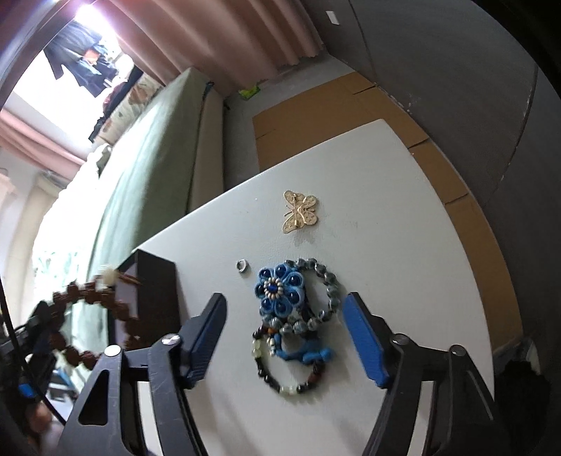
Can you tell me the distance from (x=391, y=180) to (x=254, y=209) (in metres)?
0.132

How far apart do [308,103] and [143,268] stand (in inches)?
41.40

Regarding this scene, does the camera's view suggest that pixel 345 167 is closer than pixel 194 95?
Yes

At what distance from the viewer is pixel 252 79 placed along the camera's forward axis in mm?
1127

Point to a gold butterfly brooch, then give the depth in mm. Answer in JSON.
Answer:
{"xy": [300, 210], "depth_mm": 184}

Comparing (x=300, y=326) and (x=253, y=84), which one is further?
(x=253, y=84)

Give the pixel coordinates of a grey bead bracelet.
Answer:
[330,284]

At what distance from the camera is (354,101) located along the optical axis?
2.569 feet

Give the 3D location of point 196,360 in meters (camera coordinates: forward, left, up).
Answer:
(0.065, 0.031, -0.043)

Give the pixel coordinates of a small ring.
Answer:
(242, 266)

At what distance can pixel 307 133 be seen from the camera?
83.8 cm

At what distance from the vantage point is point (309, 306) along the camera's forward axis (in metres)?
0.153

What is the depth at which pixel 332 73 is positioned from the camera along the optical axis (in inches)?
36.94

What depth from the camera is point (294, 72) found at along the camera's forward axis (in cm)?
111.6

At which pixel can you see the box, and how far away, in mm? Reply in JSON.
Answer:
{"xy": [154, 298], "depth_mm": 195}

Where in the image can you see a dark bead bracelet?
[288, 382]

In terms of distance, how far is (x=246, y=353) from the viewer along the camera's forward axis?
0.542 feet

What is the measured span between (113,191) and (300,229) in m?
0.775

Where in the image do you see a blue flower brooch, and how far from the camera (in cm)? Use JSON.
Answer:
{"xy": [279, 291], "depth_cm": 15.5}

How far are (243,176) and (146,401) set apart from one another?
0.885 meters

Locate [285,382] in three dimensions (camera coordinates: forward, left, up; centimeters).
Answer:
(14.1, -0.2, -10.8)

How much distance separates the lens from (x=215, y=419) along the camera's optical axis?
150 millimetres
